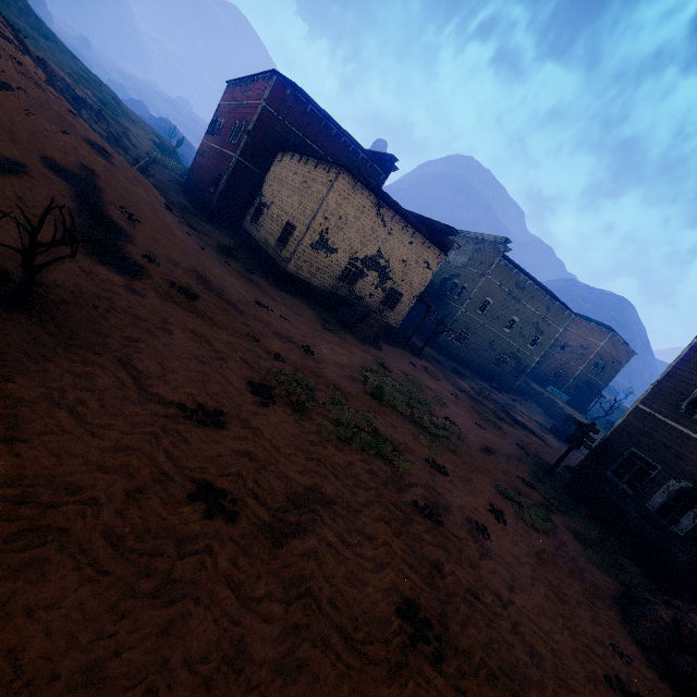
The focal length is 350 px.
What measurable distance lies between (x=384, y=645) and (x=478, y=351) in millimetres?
36035

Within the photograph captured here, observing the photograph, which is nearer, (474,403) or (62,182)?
(62,182)

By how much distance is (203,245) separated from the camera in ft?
56.2

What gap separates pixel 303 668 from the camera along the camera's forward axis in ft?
12.0

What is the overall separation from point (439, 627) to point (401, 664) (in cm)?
101

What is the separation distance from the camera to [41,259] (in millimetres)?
7609

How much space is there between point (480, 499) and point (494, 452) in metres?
5.74

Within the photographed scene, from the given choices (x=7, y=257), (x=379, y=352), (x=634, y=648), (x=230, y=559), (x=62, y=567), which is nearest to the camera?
(x=62, y=567)

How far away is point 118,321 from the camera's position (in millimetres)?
7262

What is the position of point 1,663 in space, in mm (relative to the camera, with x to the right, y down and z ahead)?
(-2519, 2290, 2531)

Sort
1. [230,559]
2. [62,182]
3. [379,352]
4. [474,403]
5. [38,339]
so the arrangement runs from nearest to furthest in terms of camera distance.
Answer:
[230,559], [38,339], [62,182], [379,352], [474,403]

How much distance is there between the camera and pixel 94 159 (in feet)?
42.8

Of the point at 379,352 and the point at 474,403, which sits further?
the point at 474,403

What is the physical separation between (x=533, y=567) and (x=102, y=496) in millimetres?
8897

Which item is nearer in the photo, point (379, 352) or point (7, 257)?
point (7, 257)

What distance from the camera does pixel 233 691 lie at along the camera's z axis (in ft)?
10.3

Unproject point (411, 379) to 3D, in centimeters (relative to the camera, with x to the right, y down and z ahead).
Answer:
(332, 164, 1847)

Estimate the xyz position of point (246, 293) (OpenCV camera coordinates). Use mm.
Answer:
(-4191, -2264, 14344)

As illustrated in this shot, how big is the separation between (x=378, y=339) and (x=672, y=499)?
14259 mm

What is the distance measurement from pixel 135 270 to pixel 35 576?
27.8 ft

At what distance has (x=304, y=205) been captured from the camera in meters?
19.8

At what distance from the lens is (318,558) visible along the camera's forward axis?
16.4 ft

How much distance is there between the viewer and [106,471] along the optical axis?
4301 millimetres
